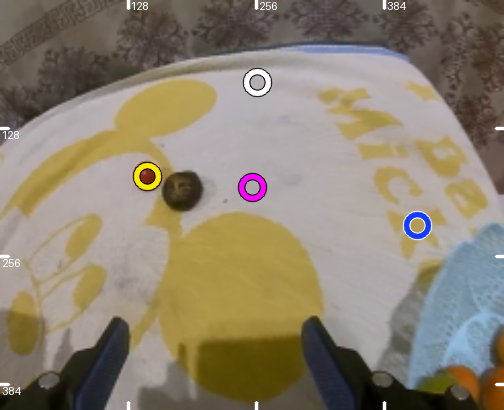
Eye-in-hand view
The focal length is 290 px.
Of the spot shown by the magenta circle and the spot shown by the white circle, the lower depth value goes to the spot shown by the magenta circle.
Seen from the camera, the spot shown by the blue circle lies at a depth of 227 millimetres.
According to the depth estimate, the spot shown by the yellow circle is 282 millimetres from the camera.
